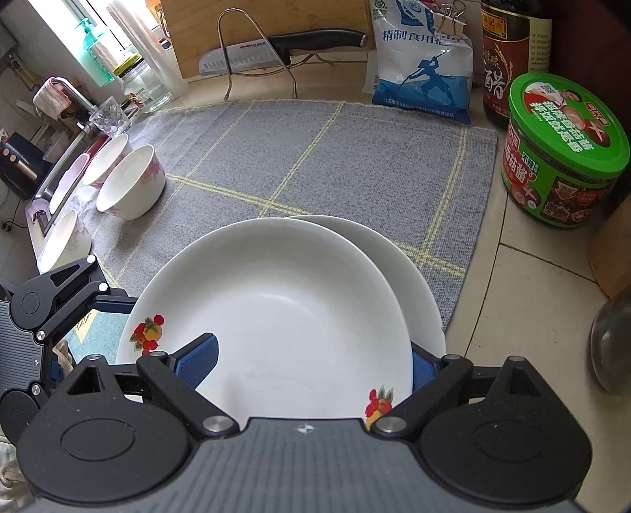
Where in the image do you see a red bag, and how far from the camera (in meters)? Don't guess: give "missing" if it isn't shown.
missing

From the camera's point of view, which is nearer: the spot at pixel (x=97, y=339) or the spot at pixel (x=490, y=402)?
The spot at pixel (x=490, y=402), I think.

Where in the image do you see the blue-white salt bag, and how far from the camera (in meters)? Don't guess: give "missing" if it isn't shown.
(x=426, y=67), 0.217m

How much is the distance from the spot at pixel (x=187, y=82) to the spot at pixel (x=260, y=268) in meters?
Roughly 0.593m in a straight line.

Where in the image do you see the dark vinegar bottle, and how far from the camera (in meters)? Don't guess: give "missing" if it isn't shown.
(x=513, y=59), 0.146m

